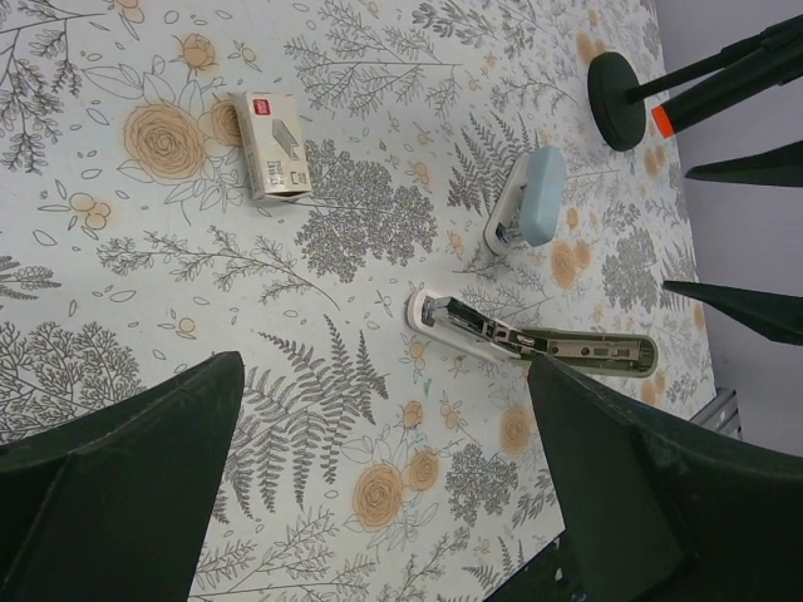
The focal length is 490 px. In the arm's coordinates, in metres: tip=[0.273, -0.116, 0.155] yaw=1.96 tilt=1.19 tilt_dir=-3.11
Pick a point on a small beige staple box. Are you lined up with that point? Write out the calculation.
Small beige staple box: pixel (266, 116)
Going straight down, the gripper lands at: (213, 375)
Error right in the image ≈ 0.009 m
Error up in the image ≈ 0.137 m
Image right, in the arm's axes = (cos(yaw), sin(yaw)) = (cos(1.96), sin(1.96)) = (-0.379, 0.925)
Image up, in the arm's axes = (-sin(yaw), cos(yaw)) = (-0.925, -0.379)
Move = error right * image right + error up * image up = 0.009 * (-0.379, 0.925) + 0.137 * (-0.925, -0.379) = (-0.130, -0.044) m
Goal = tip + move = (0.273, -0.116) + (-0.130, -0.044) = (0.143, -0.160) m
Length of the move = sqrt((-0.130)^2 + (-0.044)^2) = 0.137 m
Lined up (within 0.02 m)? 0.137 >= 0.02, so no
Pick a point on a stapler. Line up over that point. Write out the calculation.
Stapler: pixel (444, 319)
Going straight down, the gripper lands at: (213, 375)
Error right in the image ≈ 0.146 m
Error up in the image ≈ 0.042 m
Image right, in the arm's axes = (cos(yaw), sin(yaw)) = (cos(1.96), sin(1.96)) = (-0.379, 0.925)
Image up, in the arm's axes = (-sin(yaw), cos(yaw)) = (-0.925, -0.379)
Move = error right * image right + error up * image up = 0.146 * (-0.379, 0.925) + 0.042 * (-0.925, -0.379) = (-0.094, 0.119) m
Goal = tip + move = (0.273, -0.116) + (-0.094, 0.119) = (0.179, 0.003) m
Length of the move = sqrt((-0.094)^2 + 0.119^2) = 0.152 m
Already lined up (within 0.02 m)? 0.152 >= 0.02, so no
